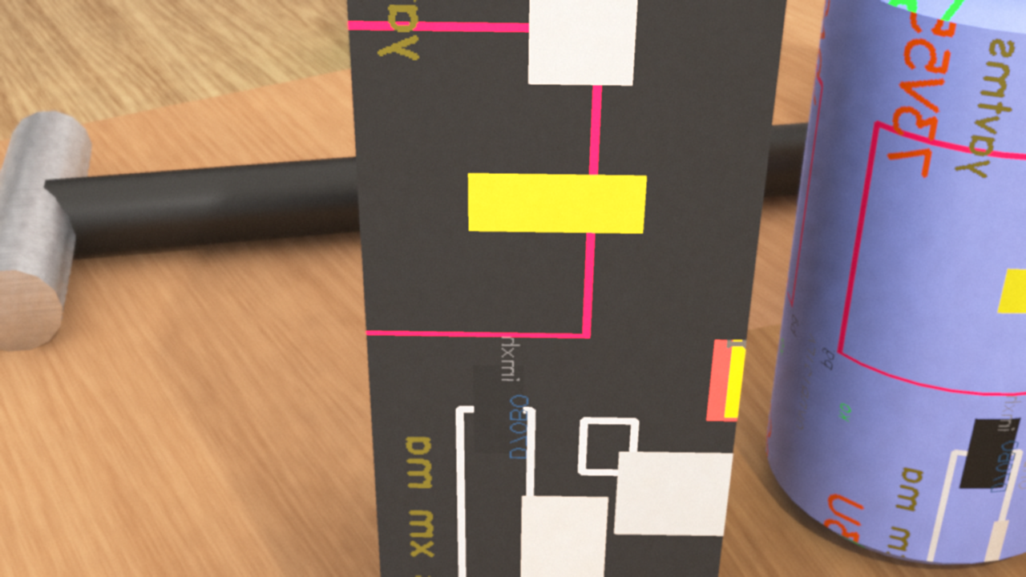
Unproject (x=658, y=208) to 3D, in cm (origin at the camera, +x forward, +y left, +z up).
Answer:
(19.4, -2.1, 1.2)

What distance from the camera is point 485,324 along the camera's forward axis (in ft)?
0.674

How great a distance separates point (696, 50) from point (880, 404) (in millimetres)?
127

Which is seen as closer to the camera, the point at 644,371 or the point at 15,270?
the point at 644,371

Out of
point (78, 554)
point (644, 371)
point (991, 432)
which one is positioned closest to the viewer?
point (644, 371)

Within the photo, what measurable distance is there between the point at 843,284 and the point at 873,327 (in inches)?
0.42

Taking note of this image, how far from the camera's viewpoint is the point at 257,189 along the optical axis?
0.415 metres

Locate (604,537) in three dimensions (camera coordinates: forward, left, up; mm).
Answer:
(228, -16, -43)

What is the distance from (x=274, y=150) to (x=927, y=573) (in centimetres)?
28.8

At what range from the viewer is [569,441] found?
0.217 metres

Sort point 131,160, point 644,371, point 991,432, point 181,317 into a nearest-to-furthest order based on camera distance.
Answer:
point 644,371
point 991,432
point 181,317
point 131,160

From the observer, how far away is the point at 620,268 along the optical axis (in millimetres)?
200

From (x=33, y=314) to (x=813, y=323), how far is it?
0.216 meters

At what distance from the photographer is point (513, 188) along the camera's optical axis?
0.193 metres

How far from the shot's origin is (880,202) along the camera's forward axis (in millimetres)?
262

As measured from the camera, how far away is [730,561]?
0.304 meters

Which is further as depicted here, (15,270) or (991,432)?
(15,270)

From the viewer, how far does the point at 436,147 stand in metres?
0.190

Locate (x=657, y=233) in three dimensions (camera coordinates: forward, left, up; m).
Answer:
(0.197, -0.022, 0.008)

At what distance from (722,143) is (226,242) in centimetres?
26.4

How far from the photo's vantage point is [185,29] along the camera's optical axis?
2317 millimetres

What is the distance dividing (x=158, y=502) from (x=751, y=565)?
142 millimetres

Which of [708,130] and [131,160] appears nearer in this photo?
[708,130]
